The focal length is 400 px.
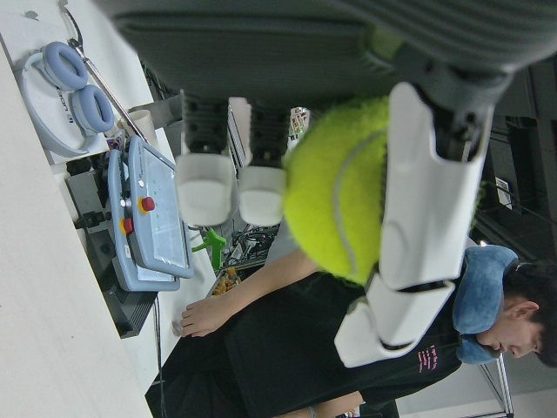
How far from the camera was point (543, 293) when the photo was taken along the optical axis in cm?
91.6

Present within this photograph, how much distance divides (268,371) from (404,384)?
0.373 metres

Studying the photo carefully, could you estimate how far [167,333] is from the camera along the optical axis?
1028 millimetres

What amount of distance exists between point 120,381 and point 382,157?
0.721 m

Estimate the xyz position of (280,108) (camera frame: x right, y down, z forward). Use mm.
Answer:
(0, -34, 137)

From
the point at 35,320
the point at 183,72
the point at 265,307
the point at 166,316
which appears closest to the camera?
the point at 183,72

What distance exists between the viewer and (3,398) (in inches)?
18.77

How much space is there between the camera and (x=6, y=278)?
52.2 cm

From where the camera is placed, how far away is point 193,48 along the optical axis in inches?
3.31

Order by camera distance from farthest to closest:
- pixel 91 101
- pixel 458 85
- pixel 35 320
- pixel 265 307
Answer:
pixel 265 307 > pixel 91 101 > pixel 35 320 > pixel 458 85

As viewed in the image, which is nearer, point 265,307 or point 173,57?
point 173,57

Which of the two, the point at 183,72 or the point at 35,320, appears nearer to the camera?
the point at 183,72

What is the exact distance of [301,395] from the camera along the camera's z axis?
102.8 centimetres

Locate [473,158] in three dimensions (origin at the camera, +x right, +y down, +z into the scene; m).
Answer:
(0.038, -0.010, 0.079)

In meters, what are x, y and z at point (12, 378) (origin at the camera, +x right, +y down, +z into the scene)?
(-0.330, 0.211, 0.494)

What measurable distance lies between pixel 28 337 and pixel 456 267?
0.596 metres

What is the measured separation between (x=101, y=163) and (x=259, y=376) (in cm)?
65.8

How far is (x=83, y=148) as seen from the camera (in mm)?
767

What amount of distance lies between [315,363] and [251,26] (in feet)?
3.516

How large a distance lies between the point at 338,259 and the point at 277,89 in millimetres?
54

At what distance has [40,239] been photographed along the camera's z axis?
593 mm

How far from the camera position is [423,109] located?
0.075 meters

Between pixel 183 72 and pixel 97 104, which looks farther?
pixel 97 104
